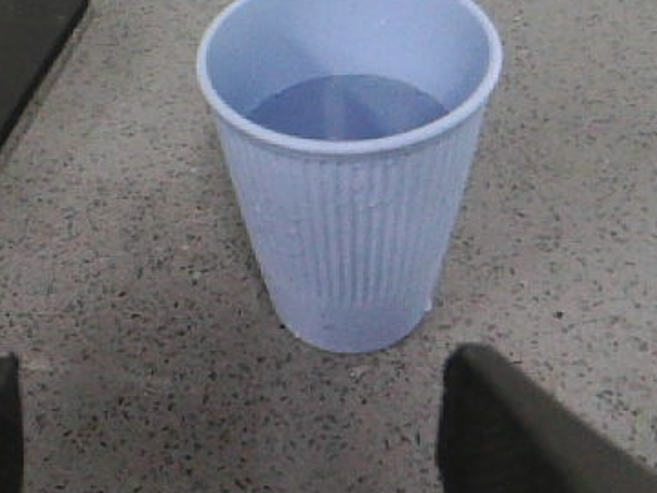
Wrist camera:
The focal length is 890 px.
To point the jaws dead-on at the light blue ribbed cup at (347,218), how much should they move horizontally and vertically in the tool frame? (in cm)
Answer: Move 3.0 cm right and 2.3 cm down.
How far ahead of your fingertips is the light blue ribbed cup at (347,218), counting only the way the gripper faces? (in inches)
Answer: Close to 4.6 in.
